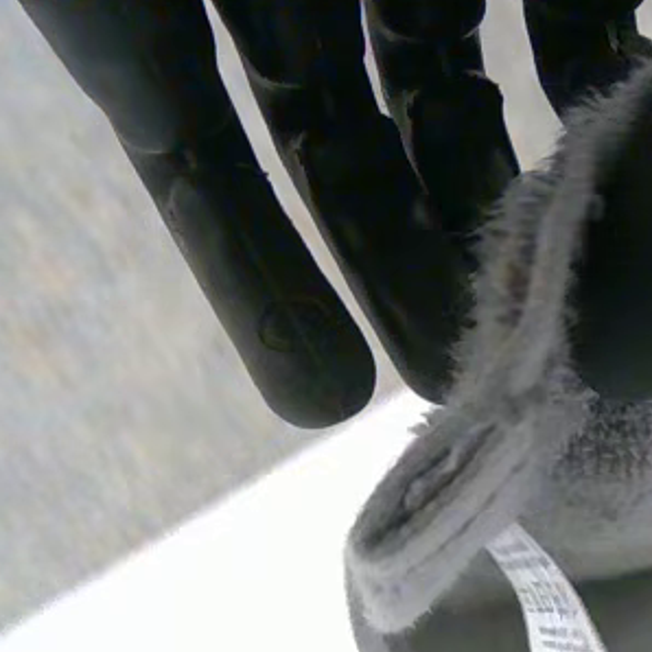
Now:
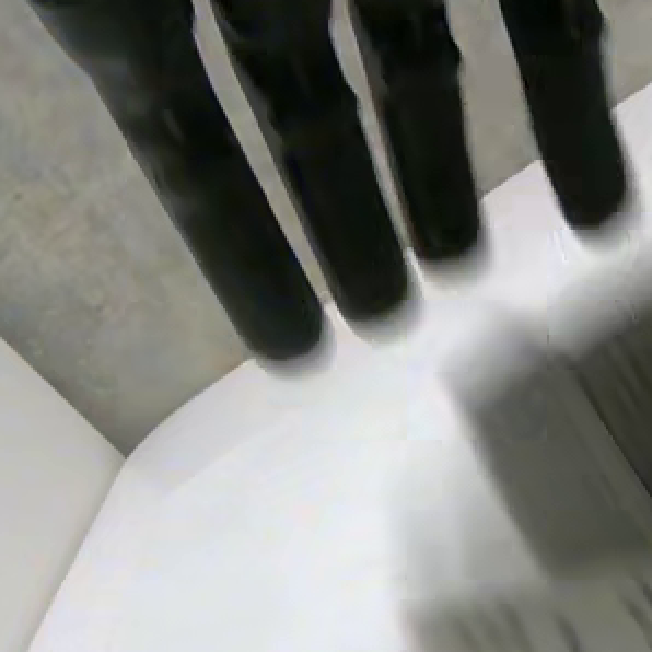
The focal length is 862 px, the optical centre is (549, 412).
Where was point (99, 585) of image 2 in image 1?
out of view
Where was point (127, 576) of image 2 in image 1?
out of view
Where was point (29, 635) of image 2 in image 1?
out of view
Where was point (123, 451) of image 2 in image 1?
out of view
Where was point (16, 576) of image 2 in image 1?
out of view
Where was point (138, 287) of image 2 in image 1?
out of view
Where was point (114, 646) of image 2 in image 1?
out of view
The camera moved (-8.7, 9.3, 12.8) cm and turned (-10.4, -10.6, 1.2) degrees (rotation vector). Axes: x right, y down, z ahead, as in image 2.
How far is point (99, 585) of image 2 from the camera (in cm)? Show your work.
In image 1: out of view, so can't triangulate
Depth ≈ 39.5 cm
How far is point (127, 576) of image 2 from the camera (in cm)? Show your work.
In image 1: out of view, so can't triangulate
Depth ≈ 38.8 cm
